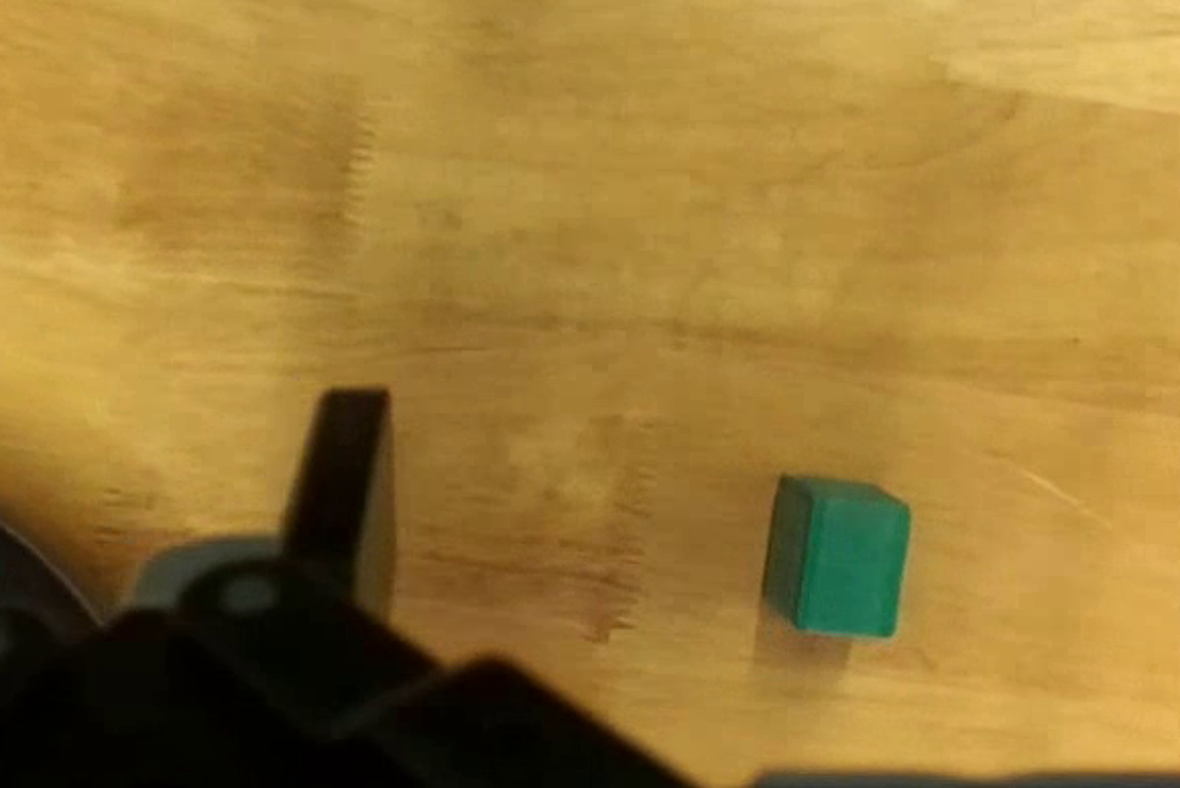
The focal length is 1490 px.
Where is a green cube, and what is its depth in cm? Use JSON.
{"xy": [843, 554], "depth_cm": 35.2}
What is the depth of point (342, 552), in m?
0.124
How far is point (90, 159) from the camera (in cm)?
37.6
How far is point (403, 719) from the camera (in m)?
0.092
